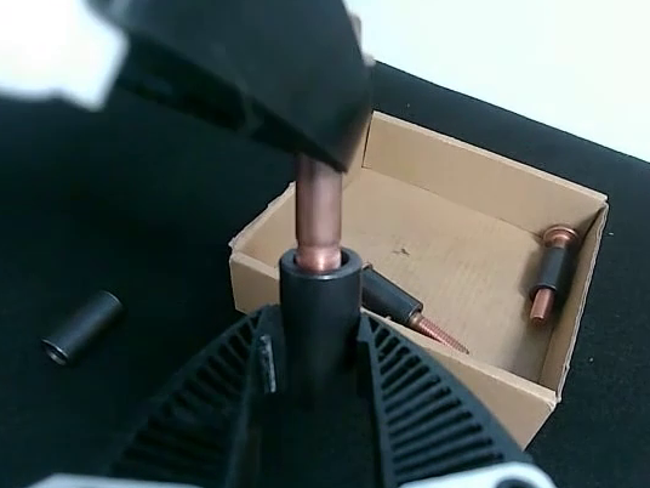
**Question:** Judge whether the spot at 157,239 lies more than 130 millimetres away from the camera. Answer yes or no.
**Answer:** yes

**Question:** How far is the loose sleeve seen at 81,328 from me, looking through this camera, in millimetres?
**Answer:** 257 millimetres

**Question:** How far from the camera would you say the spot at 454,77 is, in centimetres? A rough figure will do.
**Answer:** 47 centimetres

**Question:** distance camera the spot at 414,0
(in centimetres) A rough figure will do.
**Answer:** 45 centimetres

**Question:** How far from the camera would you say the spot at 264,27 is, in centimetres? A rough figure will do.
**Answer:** 7 centimetres

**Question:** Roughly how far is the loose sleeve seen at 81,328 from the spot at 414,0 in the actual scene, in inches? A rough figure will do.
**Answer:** 14 inches

